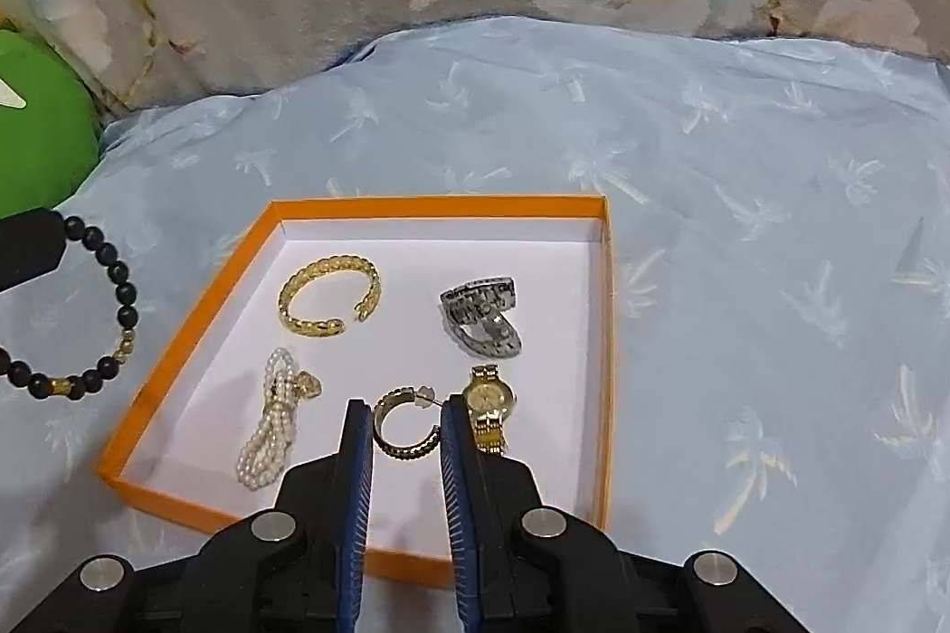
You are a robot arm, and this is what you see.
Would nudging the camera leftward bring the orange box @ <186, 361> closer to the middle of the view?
yes
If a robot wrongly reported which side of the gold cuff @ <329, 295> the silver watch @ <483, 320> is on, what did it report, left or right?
left
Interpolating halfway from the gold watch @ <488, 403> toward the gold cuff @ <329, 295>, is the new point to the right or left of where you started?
left
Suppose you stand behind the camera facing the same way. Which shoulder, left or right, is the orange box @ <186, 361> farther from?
right
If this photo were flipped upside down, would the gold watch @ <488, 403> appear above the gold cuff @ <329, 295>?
yes
